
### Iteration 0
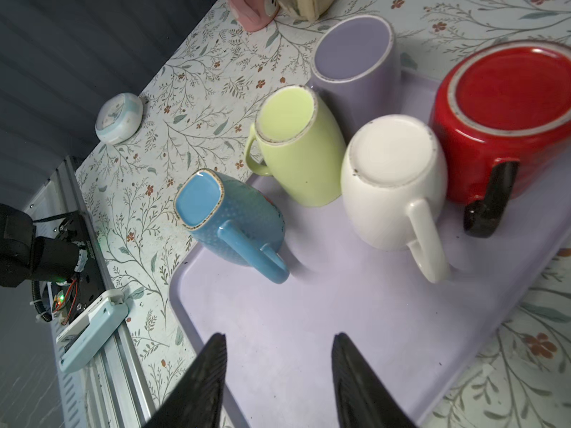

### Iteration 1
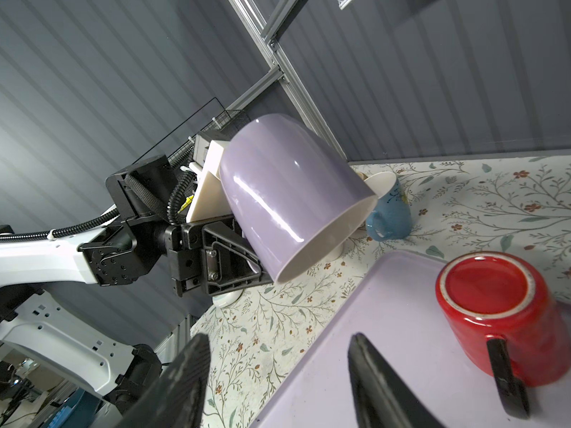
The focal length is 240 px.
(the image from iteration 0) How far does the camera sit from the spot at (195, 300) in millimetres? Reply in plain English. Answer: That's 297 millimetres.

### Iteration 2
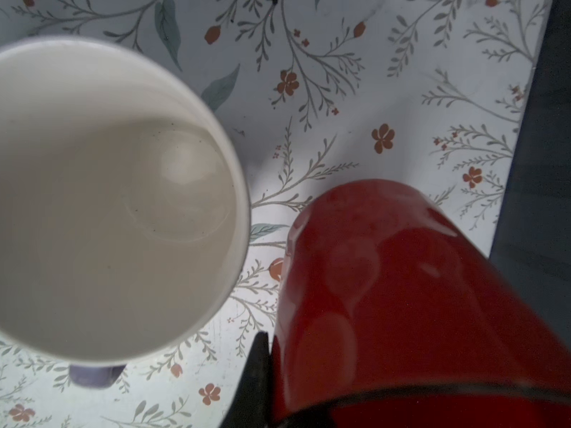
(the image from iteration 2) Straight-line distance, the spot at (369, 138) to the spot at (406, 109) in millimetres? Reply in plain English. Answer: approx 30 millimetres
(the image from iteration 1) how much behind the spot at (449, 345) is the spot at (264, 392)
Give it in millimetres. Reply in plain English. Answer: 112 millimetres more distance.
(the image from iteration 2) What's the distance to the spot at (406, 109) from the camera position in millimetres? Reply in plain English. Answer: Around 158 millimetres.
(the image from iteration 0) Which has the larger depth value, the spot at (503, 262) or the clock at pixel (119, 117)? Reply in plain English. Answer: The clock at pixel (119, 117) lies farther out.
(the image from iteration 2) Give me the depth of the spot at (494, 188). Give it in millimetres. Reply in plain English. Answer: That's 179 millimetres.
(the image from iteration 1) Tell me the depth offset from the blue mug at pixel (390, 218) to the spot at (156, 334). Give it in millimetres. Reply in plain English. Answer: The spot at (156, 334) is 344 millimetres farther back.
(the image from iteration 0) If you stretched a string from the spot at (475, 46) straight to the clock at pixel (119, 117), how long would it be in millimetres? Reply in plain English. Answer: About 556 millimetres, straight-line.
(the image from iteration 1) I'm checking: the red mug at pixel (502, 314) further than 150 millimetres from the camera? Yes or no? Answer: yes
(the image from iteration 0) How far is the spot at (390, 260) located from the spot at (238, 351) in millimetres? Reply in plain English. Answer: Around 179 millimetres.
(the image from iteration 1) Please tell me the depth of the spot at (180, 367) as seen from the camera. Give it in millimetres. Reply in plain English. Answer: Maybe 74 millimetres.
